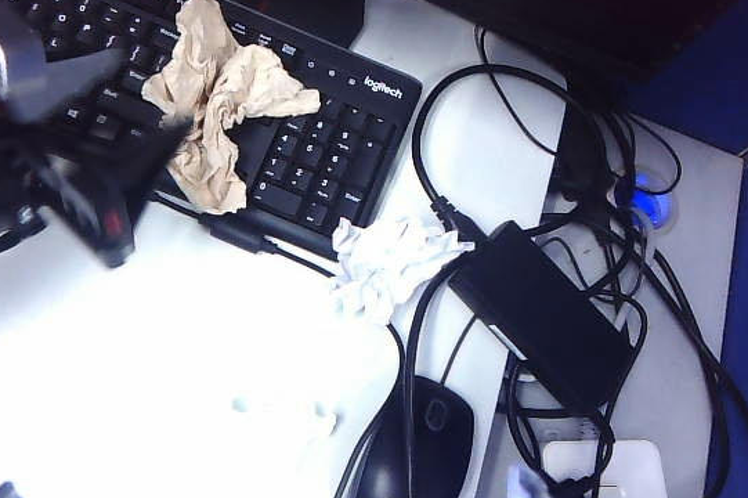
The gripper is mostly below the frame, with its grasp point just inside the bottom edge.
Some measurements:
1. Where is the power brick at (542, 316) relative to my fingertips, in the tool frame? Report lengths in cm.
Measured from the fingertips in the end effector's frame, the power brick at (542, 316) lies 15.0 cm right, 18.4 cm down and 28.1 cm forward.
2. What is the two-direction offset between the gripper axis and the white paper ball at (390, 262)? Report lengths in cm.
Shift 4.5 cm right and 14.2 cm down.
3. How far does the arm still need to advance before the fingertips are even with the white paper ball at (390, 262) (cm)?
28.1 cm.
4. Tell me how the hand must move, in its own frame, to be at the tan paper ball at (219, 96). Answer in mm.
It's 67 mm left, 49 mm down and 331 mm forward in the gripper's frame.
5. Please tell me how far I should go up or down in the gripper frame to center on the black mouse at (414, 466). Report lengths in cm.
For the arm to point straight at the black mouse at (414, 466), its up/down shift in gripper coordinates is 21.7 cm down.
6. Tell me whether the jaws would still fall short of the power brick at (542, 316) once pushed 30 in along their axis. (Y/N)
N
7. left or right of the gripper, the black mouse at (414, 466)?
My answer: right.
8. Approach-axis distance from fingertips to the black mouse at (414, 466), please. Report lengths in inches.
Around 7.1 in to go.
